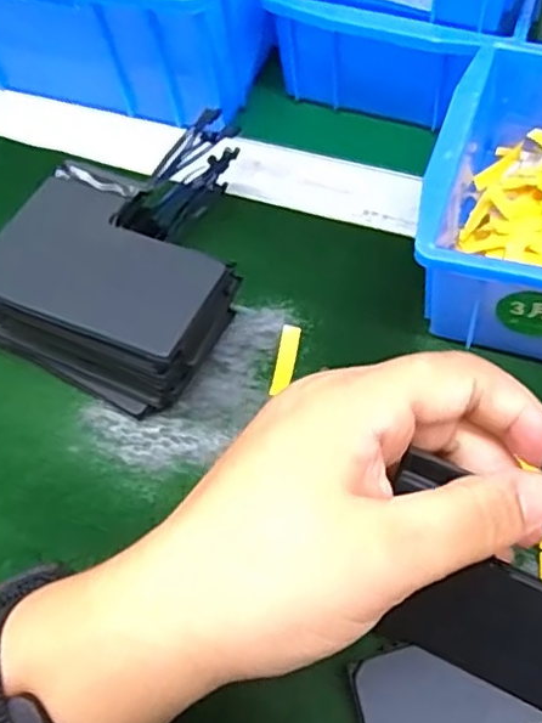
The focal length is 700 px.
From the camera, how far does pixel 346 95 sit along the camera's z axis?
1.276 ft

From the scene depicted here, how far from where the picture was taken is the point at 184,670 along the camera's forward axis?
157 millimetres

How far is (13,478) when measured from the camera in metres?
0.30

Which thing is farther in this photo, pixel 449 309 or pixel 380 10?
pixel 380 10

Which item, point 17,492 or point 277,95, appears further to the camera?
point 277,95

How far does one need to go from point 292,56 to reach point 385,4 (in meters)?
0.06

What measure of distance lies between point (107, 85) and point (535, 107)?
22.2 centimetres

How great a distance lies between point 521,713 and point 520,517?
0.09 meters

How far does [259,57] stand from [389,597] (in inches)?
13.28

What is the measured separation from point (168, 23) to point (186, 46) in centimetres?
1.6

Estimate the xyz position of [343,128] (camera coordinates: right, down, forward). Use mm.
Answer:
(49, -148, 451)

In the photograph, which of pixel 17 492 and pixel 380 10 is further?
pixel 380 10

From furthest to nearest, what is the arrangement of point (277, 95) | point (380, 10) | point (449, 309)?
1. point (277, 95)
2. point (380, 10)
3. point (449, 309)

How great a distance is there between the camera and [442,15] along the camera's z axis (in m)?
0.33

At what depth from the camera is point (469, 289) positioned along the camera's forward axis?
0.874 feet

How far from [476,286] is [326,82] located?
0.587 ft

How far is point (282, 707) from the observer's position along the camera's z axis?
0.769 ft

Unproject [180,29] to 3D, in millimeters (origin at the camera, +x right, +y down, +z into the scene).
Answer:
(-40, -156, 348)

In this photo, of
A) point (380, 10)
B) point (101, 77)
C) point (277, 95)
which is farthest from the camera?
point (277, 95)

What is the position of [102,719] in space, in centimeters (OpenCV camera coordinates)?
(-3.7, 8.0, 16.0)

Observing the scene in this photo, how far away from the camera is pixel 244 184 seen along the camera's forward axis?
0.36 m

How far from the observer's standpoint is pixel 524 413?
18.7cm

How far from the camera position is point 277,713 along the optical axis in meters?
0.23
